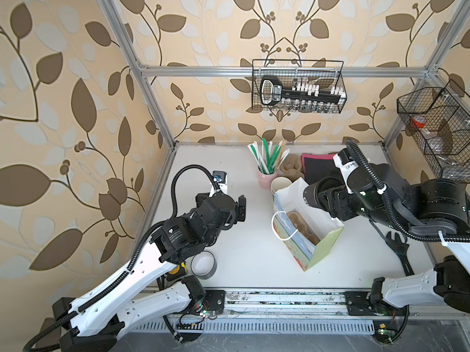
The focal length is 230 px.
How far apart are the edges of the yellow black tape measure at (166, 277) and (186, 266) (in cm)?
7.4
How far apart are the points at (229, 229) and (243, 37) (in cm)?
70.7
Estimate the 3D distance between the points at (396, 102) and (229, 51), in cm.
68.4
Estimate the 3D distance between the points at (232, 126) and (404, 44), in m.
0.811
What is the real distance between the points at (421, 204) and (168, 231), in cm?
45.3
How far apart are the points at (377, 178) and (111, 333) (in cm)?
58.2
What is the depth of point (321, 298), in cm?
76.3
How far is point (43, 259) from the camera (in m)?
0.555
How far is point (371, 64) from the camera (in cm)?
92.0
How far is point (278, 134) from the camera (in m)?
1.218
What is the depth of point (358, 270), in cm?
83.7
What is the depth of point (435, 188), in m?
0.341
